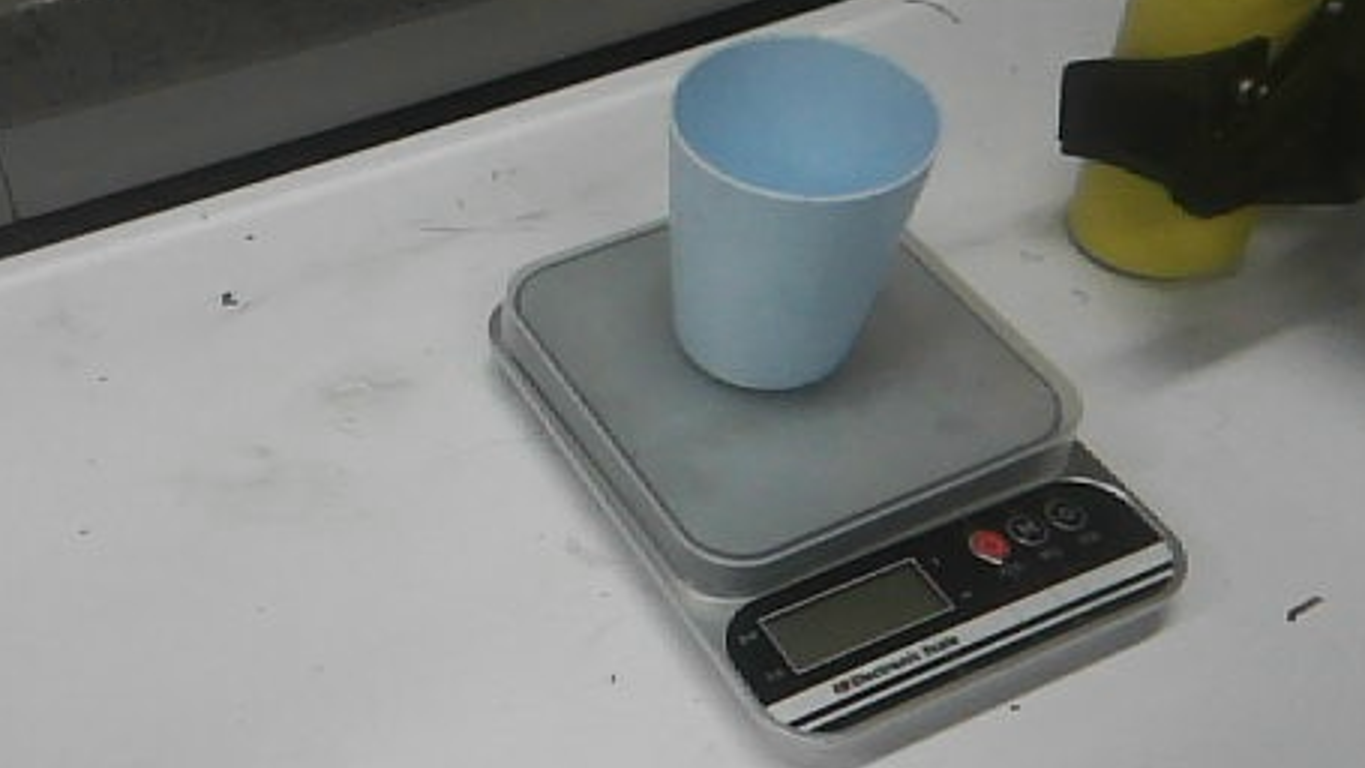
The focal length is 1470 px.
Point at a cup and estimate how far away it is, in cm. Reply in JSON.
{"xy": [802, 133], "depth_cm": 44.3}
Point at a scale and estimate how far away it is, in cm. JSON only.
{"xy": [895, 544], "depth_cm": 43.9}
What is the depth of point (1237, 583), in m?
0.458
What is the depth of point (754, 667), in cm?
41.1
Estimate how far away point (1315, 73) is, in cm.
44.7
